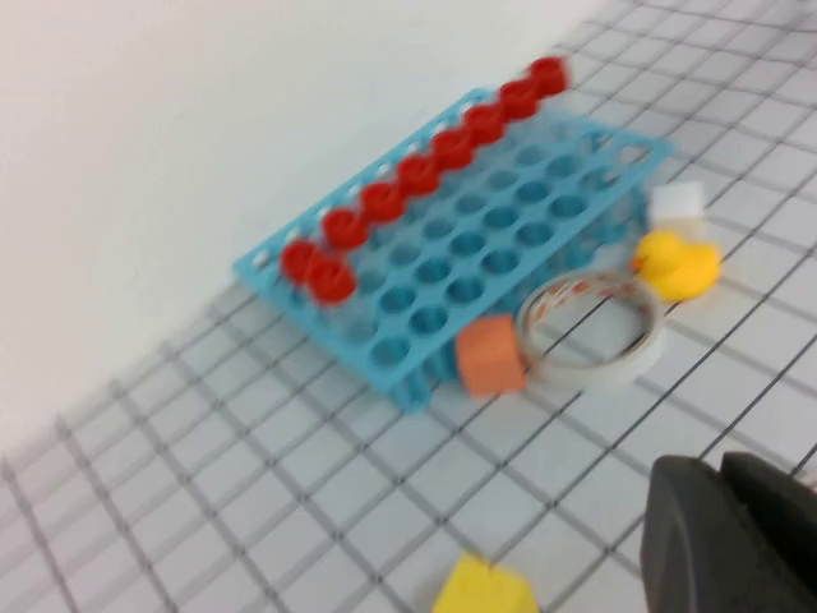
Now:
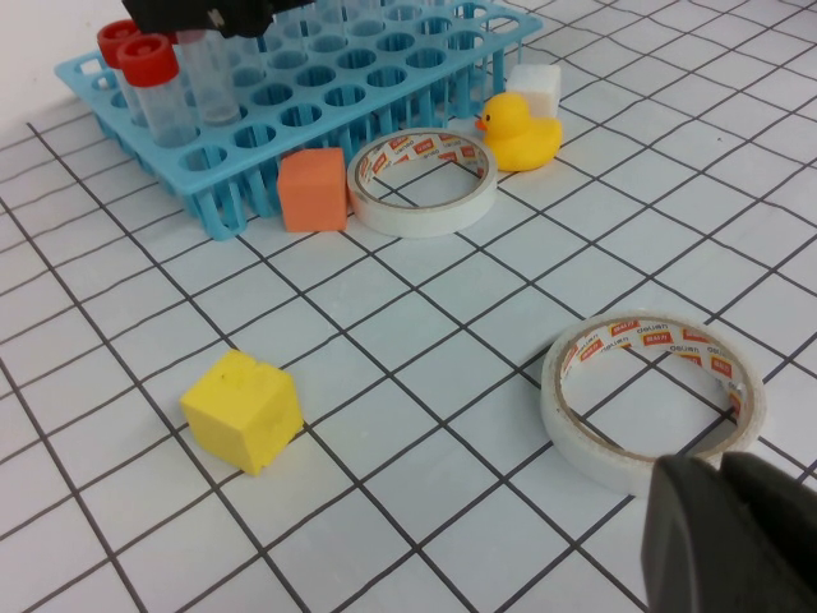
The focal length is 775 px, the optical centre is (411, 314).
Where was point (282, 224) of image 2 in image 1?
[465, 390]
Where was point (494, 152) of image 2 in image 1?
[655, 288]
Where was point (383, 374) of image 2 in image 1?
[602, 553]
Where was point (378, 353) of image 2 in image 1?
[591, 528]
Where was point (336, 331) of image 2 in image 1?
[544, 508]
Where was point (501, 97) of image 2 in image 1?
[651, 236]
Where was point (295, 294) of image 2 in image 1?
[495, 468]
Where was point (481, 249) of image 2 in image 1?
[666, 397]
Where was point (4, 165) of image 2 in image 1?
[201, 359]
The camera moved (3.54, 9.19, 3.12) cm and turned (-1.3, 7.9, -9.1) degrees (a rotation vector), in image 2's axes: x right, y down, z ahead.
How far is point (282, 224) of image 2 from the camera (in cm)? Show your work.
In image 1: (465, 390)
Lens distortion: small
Corrected for the turn = (465, 390) rotated by (1.3, -7.9, 9.1) degrees = (347, 371)
Disparity in y = 371 − 224 = 147 px
Pixels from centre = 371 − 314 = 57 px
Depth = (focal length × move down − pixels from centre × move ahead) ÷ disparity = (775 × 9.19 − 57 × 3.12) ÷ 147 = (7122.25 − 177.84) ÷ 147 = 6944.41 ÷ 147 = 47.2 cm
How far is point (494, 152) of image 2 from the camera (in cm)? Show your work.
In image 1: (655, 288)
Lens distortion: small
Corrected for the turn = (655, 288) rotated by (1.3, -7.9, 9.1) degrees = (545, 301)
Disparity in y = 301 − 152 = 149 px
Pixels from centre = 301 − 314 = -13 px
Depth = (focal length × move down − pixels from centre × move ahead) ÷ disparity = (775 × 9.19 − (-13) × 3.12) ÷ 149 = (7122.25 − (-40.56)) ÷ 149 = 7162.81 ÷ 149 = 48.1 cm
